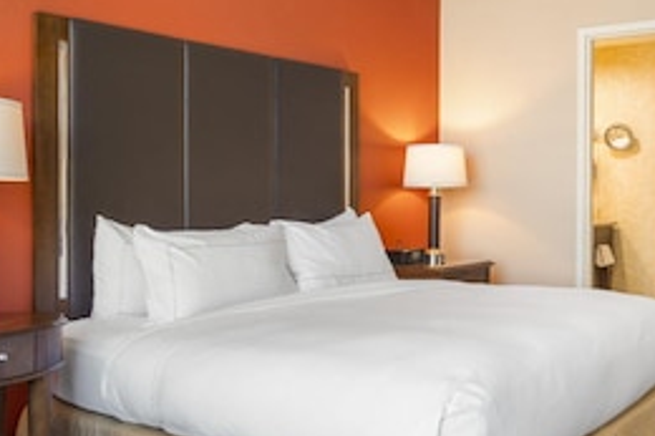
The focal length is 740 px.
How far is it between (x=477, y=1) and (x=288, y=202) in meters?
2.11

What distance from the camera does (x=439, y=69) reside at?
523 cm

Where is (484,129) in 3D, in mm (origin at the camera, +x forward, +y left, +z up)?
(5010, -1106, 614)

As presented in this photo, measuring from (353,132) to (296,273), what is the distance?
3.95 feet

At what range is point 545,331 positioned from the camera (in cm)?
232

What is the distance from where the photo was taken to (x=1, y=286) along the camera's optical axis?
3.19m

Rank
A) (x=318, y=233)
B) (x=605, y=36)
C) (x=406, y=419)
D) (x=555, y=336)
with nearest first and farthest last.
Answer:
1. (x=406, y=419)
2. (x=555, y=336)
3. (x=318, y=233)
4. (x=605, y=36)

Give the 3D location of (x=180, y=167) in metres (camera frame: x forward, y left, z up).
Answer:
(3.61, 0.63, 0.24)

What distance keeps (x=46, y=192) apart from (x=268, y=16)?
1.50 metres

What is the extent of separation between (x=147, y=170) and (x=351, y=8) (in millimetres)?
1747

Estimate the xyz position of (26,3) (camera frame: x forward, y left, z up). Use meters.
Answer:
(3.23, 1.13, 0.85)

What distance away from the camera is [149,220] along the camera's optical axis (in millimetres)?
3509

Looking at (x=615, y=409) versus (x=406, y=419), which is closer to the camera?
(x=406, y=419)

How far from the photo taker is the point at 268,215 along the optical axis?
13.1 ft

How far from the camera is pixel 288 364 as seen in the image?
7.25ft

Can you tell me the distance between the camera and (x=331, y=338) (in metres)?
2.38

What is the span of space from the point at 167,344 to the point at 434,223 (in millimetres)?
2530

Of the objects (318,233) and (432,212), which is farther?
(432,212)

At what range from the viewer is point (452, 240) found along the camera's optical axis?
206 inches

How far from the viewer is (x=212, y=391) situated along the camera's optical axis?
7.72ft

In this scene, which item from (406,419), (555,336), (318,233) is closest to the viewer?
(406,419)

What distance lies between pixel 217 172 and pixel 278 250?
1.71 ft
